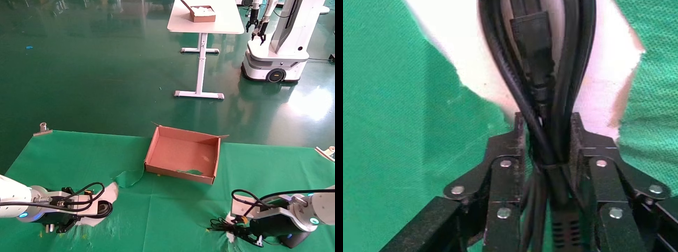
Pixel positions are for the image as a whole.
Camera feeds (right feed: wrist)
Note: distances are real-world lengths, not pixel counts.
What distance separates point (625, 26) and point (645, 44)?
0.012m

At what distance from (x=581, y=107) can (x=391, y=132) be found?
0.129m

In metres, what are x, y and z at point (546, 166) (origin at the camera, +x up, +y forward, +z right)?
(-0.020, 0.155, 0.018)

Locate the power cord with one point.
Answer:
(541, 60)

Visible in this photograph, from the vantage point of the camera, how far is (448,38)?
6.83 inches

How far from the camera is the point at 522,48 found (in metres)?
0.149

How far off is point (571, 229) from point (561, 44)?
9.2 centimetres

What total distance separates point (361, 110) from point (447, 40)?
0.282ft

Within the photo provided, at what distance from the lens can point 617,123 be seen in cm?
16.1

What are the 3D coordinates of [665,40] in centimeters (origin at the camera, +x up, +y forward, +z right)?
(3.9, 13.8, 7.1)

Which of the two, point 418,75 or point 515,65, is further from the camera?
point 418,75

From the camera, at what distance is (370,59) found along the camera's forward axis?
19.8 cm

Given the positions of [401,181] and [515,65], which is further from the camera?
[401,181]

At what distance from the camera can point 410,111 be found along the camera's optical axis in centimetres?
20.3

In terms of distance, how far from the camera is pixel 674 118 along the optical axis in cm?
15.0

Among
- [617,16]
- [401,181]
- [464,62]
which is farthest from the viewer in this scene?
[401,181]

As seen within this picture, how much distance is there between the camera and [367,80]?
205mm

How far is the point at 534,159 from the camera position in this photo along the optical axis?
0.523ft
